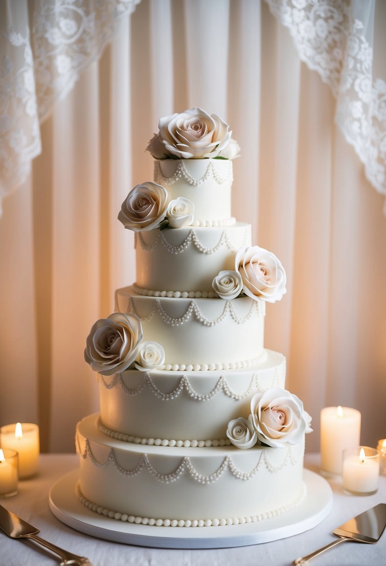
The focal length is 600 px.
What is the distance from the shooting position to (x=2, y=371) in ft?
8.36

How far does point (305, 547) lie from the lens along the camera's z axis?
1675mm

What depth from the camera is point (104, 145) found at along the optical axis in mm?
2541

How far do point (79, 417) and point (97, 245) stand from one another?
2.45ft

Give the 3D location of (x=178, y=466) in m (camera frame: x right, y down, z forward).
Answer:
(-0.04, 0.52, 1.69)

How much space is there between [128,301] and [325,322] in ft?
3.54

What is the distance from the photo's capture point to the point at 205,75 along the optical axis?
7.98ft

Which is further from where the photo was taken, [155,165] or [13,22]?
[13,22]

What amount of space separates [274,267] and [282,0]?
1.23 metres

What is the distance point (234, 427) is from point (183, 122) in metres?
0.91

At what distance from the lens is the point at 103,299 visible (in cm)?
260

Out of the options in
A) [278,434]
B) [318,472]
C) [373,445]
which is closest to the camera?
[278,434]

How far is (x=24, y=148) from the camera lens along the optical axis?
92.7 inches

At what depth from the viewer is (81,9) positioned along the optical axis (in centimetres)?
235

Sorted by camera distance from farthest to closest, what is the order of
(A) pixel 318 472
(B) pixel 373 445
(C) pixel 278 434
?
(B) pixel 373 445 → (A) pixel 318 472 → (C) pixel 278 434

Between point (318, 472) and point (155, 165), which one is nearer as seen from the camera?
point (155, 165)

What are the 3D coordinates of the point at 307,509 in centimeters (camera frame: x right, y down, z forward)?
(35, 70, 184)

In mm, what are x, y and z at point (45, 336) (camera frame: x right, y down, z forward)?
(-645, 235, 2629)

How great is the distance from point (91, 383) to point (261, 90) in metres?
1.44

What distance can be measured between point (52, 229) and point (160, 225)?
3.04 ft

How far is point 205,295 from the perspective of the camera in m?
1.81

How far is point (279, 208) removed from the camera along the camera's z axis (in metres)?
2.53

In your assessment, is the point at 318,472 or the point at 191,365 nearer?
the point at 191,365
